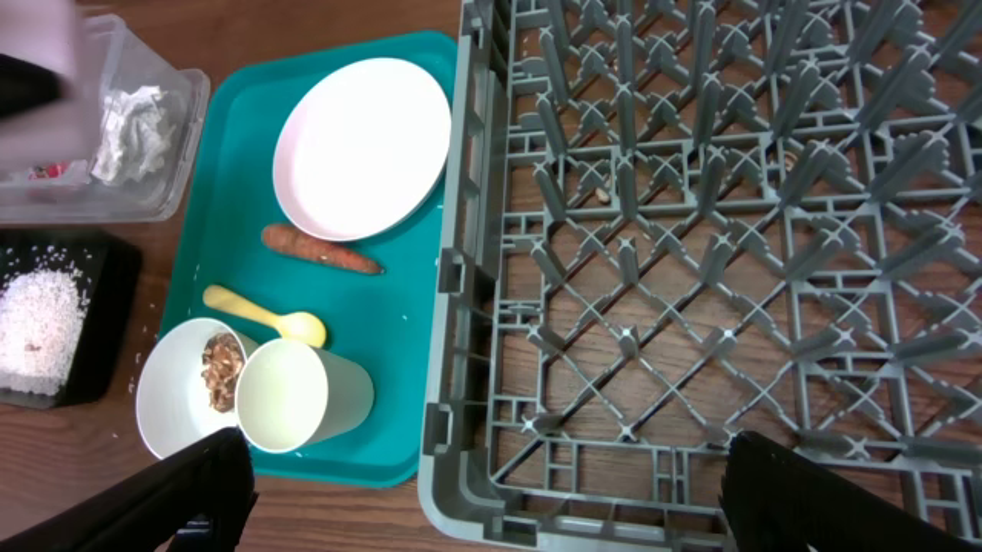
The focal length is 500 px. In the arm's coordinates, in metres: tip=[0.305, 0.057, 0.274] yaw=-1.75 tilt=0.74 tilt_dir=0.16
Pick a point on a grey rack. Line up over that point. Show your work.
Grey rack: pixel (711, 269)
Spot straight below the gripper: (599, 423)
Gap right in the picture ≈ 0.077 m
Gap up in the picture ≈ 0.095 m
Picture right, in the arm's axes = (cos(yaw), sin(yaw)) = (cos(-1.75), sin(-1.75)) = (-0.178, -0.984)
Picture up, in the arm's axes = (-sin(yaw), cos(yaw)) = (0.984, -0.178)
Move = gap right · picture right + gap up · picture up = 0.077 · (-0.178, -0.984) + 0.095 · (0.984, -0.178) = (0.080, -0.093) m
New position = tip + move = (0.305, 0.057) + (0.080, -0.093) = (0.385, -0.036) m
Distance to move = √(0.080² + (-0.093)²) = 0.123 m
Already lined up (within 0.02 m)? 0.123 ≥ 0.02, so no
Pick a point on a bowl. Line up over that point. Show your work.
Bowl: pixel (362, 144)
Spot straight below the gripper: (599, 423)
Gap right in the picture ≈ -0.211 m
Gap up in the picture ≈ 0.252 m
Picture right, in the arm's axes = (cos(yaw), sin(yaw)) = (cos(-1.75), sin(-1.75)) = (-0.178, -0.984)
Picture up, in the arm's axes = (-sin(yaw), cos(yaw)) = (0.984, -0.178)
Move = gap right · picture right + gap up · picture up = -0.211 · (-0.178, -0.984) + 0.252 · (0.984, -0.178) = (0.286, 0.163) m
New position = tip + move = (0.305, 0.057) + (0.286, 0.163) = (0.591, 0.220) m
Distance to move = √(0.286² + 0.163²) = 0.329 m
Already lined up (within 0.02 m)? 0.329 ≥ 0.02, so no
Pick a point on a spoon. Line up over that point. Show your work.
Spoon: pixel (298, 327)
Spot straight below the gripper: (599, 423)
Gap right in the picture ≈ -0.255 m
Gap up in the picture ≈ 0.076 m
Picture right, in the arm's axes = (cos(yaw), sin(yaw)) = (cos(-1.75), sin(-1.75)) = (-0.178, -0.984)
Picture up, in the arm's axes = (-sin(yaw), cos(yaw)) = (0.984, -0.178)
Move = gap right · picture right + gap up · picture up = -0.255 · (-0.178, -0.984) + 0.076 · (0.984, -0.178) = (0.120, 0.237) m
New position = tip + move = (0.305, 0.057) + (0.120, 0.237) = (0.425, 0.294) m
Distance to move = √(0.120² + 0.237²) = 0.266 m
Already lined up (within 0.02 m)? 0.266 ≥ 0.02, so no
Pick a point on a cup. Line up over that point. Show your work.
Cup: pixel (304, 390)
Spot straight below the gripper: (599, 423)
Gap right in the picture ≈ -0.194 m
Gap up in the picture ≈ 0.020 m
Picture right, in the arm's axes = (cos(yaw), sin(yaw)) = (cos(-1.75), sin(-1.75)) = (-0.178, -0.984)
Picture up, in the arm's axes = (-sin(yaw), cos(yaw)) = (0.984, -0.178)
Move = gap right · picture right + gap up · picture up = -0.194 · (-0.178, -0.984) + 0.020 · (0.984, -0.178) = (0.054, 0.187) m
New position = tip + move = (0.305, 0.057) + (0.054, 0.187) = (0.359, 0.244) m
Distance to move = √(0.054² + 0.187²) = 0.195 m
Already lined up (within 0.02 m)? 0.195 ≥ 0.02, so no
